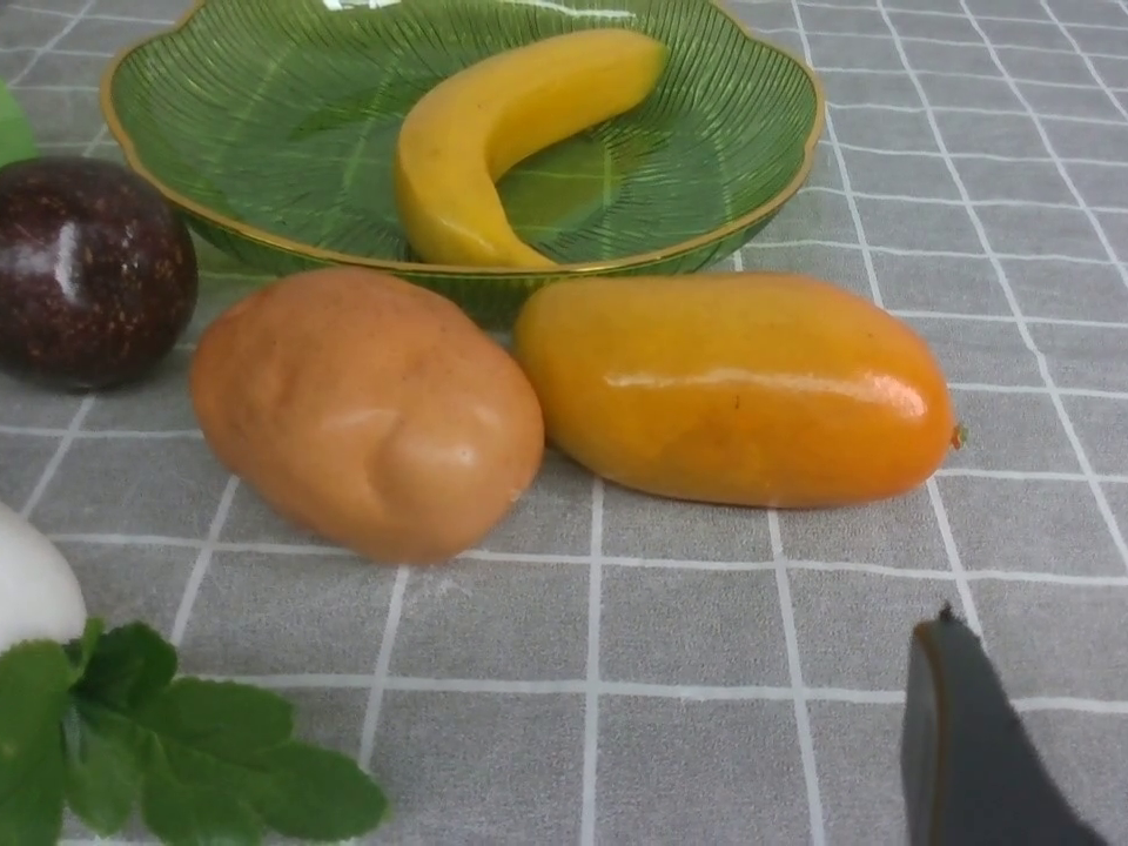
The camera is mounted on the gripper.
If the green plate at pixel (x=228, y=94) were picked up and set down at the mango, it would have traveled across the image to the right.
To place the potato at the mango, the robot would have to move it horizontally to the right in the image.
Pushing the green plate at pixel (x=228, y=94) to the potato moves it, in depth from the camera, closer
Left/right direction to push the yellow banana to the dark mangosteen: left.
